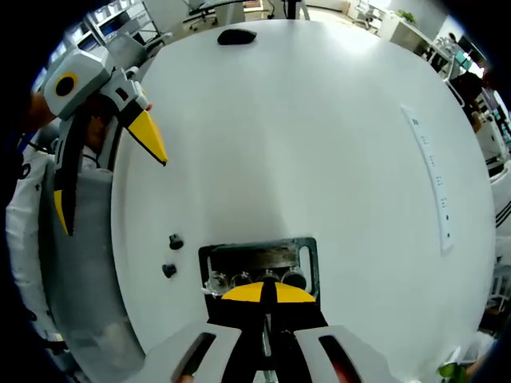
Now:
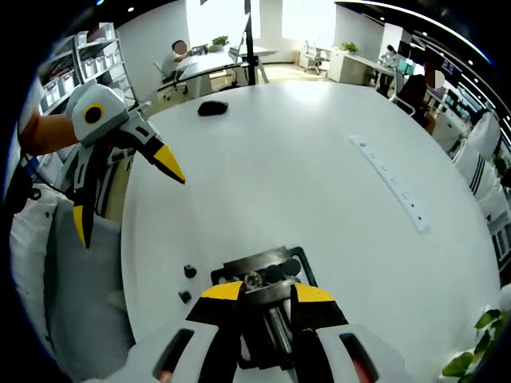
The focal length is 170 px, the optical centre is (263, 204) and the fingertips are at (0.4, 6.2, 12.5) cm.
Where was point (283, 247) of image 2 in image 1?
[292, 243]
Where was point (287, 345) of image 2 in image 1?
[266, 346]
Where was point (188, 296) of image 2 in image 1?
[173, 270]
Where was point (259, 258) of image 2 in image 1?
[259, 254]
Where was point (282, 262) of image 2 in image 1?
[285, 265]
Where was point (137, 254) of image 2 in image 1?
[125, 215]
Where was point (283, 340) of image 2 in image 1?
[264, 342]
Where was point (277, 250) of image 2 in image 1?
[283, 249]
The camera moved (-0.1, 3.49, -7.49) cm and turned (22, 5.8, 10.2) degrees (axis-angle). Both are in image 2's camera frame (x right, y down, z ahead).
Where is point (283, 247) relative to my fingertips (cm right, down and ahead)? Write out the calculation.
In image 1: (292, 243)
Lens distortion: small
Corrected for the turn = (292, 243) rotated by (-22, -5.8, -10.2) degrees = (292, 315)
Disparity in y = 315 - 247 = 68 px
Pixels from centre = 315 - 204 = 111 px
Depth = (focal length * move down - pixels from centre * move ahead) / disparity = (170 * 3.49 - 111 * (-7.49)) / 68 = (593.3 - (-831.39)) / 68 = 1424.69 / 68 = 21.0 cm
Right of the camera = (x - centre x) * depth / focal length = (283 - 263) * 21.0 / 170 = 2.5 cm
Down from the camera = (y - centre y) * depth / focal length = (247 - 204) * 21.0 / 170 = 5.3 cm
Offset = (right, down, depth) - fingertips = (2.5, 5.3, 21.0) - (0.4, 6.2, 12.5) = (2.1, -0.9, 8.5) cm
Is that point where the fingertips would close? no
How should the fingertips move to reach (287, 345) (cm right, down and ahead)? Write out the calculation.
In image 1: (266, 346)
Lens distortion: too large to triangulate
Depth by eye ~ 14.1 cm
Right of the camera ~ 2.6 cm
Down from the camera ~ 15.7 cm
Offset = (right, down, depth) - fingertips = (2.6, 15.7, 14.1) - (0.4, 6.2, 12.5) = (2.2, 9.5, 1.6) cm
Is that point where the fingertips would close? no
